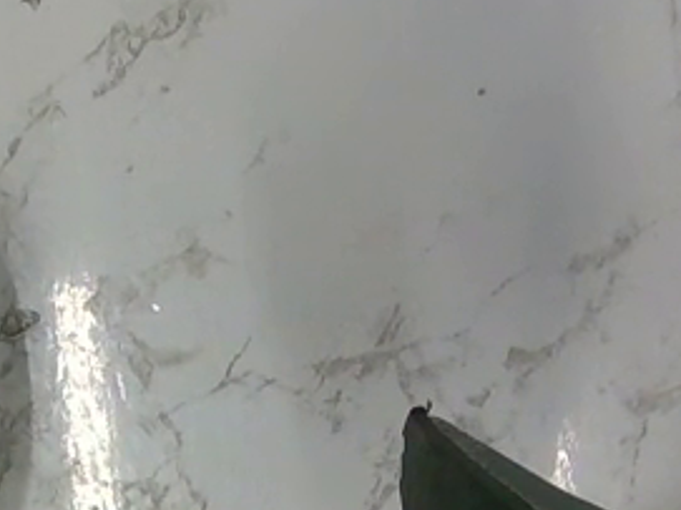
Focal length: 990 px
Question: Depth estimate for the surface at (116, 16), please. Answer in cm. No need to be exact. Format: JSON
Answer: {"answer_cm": 24}

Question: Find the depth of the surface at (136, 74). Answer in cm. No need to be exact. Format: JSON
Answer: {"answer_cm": 24}

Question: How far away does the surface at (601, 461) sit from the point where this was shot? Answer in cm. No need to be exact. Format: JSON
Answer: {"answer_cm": 23}

